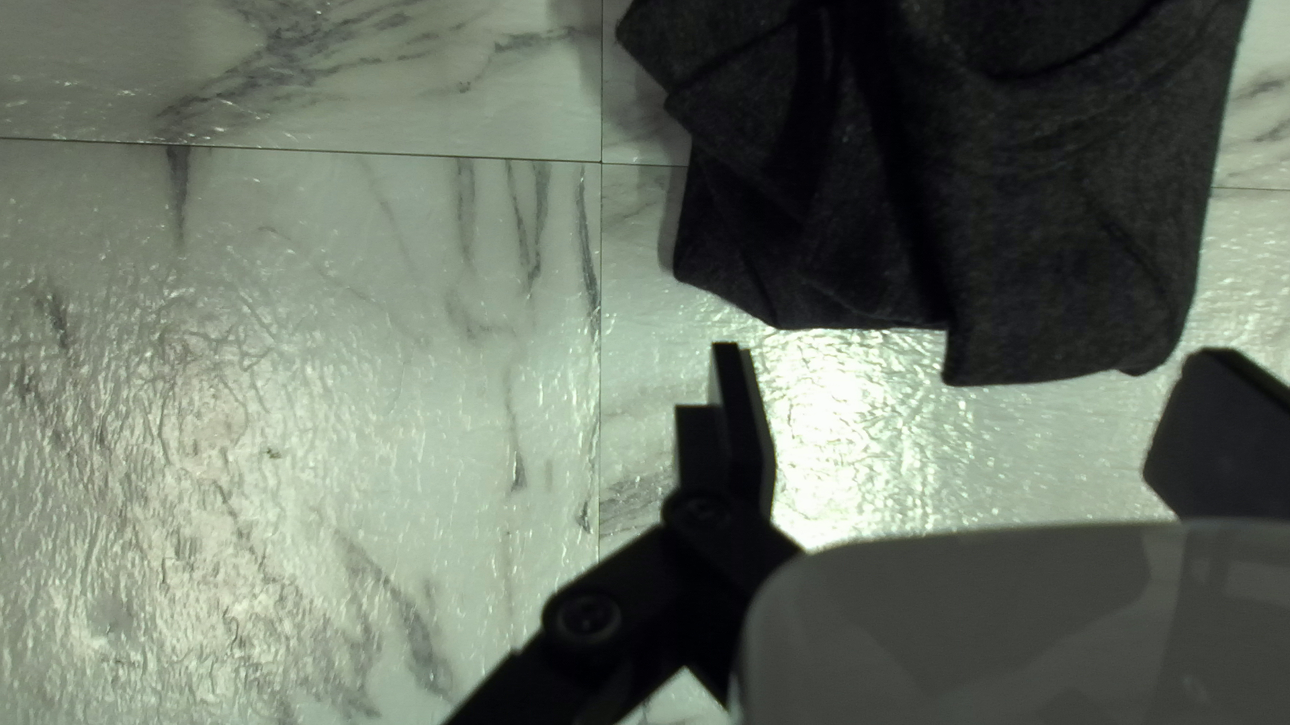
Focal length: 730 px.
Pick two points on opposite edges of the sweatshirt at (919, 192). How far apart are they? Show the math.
Real span ≈ 16.7 cm
Opposite edges: (685, 192), (1209, 192)
Span in pixels = 1209 - 685 = 524 px
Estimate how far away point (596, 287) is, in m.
0.252
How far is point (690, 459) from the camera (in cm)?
12.4
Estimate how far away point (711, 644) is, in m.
0.111
